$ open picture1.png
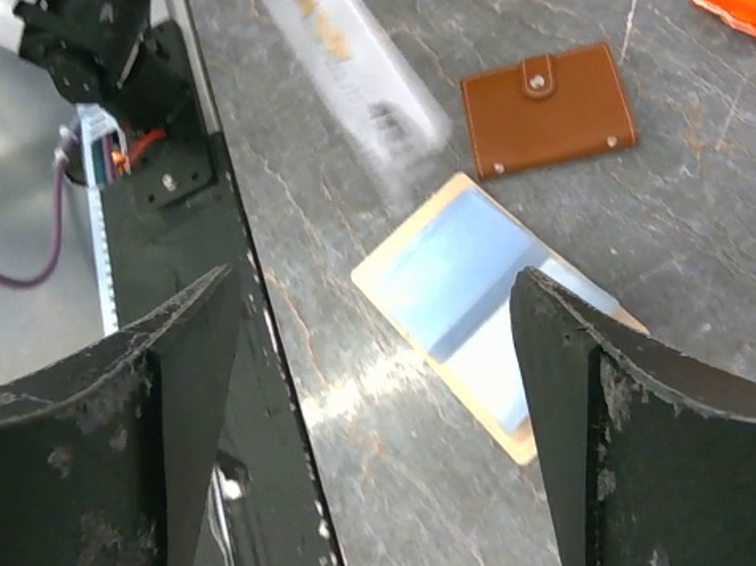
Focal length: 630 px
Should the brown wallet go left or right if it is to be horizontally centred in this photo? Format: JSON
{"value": "left"}

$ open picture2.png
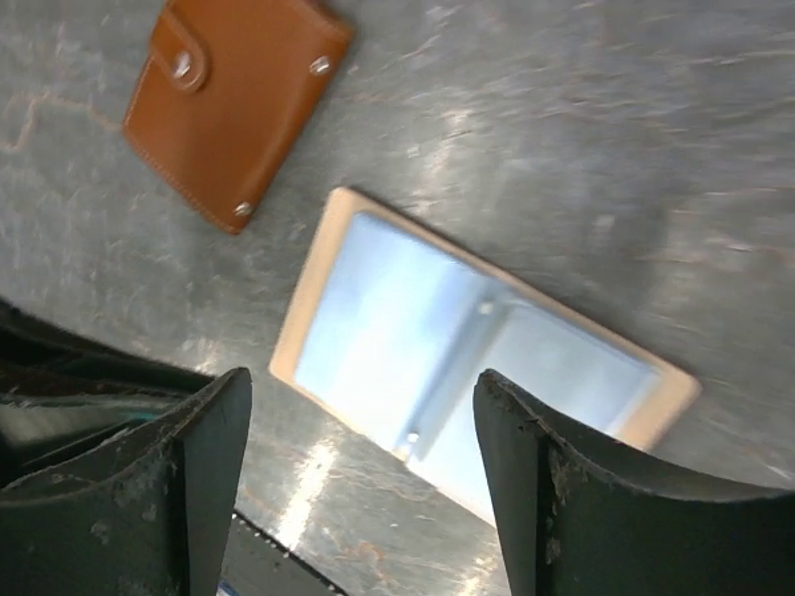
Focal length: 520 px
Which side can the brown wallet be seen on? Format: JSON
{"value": "left"}

